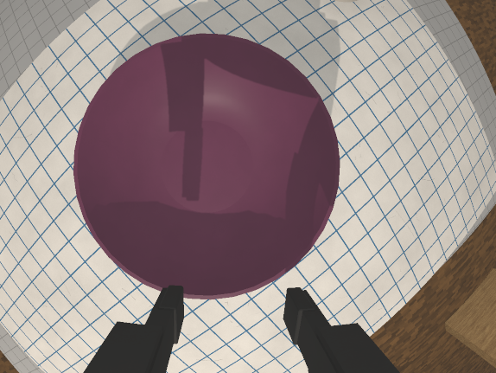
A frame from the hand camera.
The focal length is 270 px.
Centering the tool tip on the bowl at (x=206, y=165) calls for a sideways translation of 1.9 centimetres left.
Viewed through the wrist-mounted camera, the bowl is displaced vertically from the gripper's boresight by 8.1 centimetres up.
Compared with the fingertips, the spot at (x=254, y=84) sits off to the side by 1.6 centimetres right.
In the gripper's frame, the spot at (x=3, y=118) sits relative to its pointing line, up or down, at 13.9 centimetres up.
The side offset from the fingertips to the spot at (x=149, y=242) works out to 6.0 centimetres left.
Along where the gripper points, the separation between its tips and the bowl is 6.5 centimetres.
